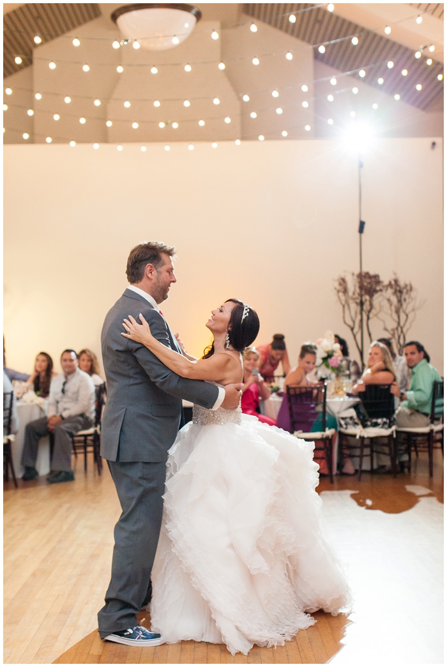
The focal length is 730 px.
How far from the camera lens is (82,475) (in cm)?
740

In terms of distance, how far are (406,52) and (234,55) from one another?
8.72ft

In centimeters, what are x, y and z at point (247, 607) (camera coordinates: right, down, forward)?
(11, 121, 322)

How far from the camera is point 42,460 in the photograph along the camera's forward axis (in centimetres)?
735

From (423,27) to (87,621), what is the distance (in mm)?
8311

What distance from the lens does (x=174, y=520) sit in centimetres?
329

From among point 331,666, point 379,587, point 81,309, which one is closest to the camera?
point 331,666

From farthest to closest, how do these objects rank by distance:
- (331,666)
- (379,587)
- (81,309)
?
(81,309) → (379,587) → (331,666)

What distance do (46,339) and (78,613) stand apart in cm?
682

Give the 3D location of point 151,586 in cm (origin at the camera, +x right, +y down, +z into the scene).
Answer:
(-37, 131, 379)

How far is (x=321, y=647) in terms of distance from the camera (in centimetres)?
323

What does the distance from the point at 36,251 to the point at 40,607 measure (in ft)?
23.3

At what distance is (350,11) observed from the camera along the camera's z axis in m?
9.70

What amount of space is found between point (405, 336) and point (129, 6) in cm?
565

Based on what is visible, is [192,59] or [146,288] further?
[192,59]

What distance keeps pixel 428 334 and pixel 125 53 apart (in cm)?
619

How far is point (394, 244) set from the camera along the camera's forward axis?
10.3 metres

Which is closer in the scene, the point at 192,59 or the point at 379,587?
the point at 379,587

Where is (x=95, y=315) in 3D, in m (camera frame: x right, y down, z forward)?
(-1.79, -0.25, 10.22)

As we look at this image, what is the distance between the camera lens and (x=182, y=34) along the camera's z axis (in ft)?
29.0

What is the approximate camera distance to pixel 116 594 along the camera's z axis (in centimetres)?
325

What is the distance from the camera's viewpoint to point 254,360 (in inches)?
257

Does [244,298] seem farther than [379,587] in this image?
Yes
